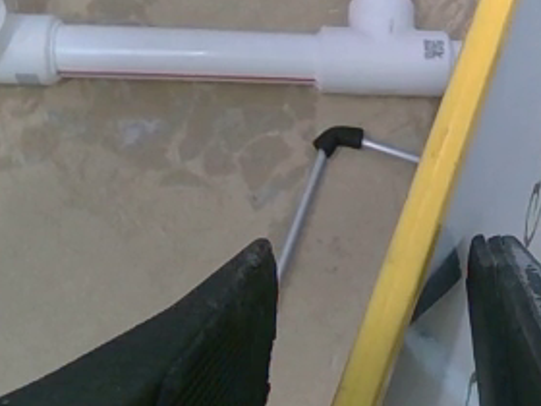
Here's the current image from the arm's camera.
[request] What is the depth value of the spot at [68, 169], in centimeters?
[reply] 42.0
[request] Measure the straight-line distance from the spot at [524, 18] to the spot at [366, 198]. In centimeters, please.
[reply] 27.3
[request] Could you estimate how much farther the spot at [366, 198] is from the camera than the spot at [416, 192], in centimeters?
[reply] 28.5
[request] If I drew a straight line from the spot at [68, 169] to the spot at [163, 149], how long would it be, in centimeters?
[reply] 4.4
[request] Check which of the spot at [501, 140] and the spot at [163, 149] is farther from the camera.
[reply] spot at [163, 149]
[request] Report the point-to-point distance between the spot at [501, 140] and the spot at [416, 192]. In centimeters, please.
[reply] 2.9
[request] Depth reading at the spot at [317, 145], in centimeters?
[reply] 42.1
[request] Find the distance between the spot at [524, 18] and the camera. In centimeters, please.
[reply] 14.4
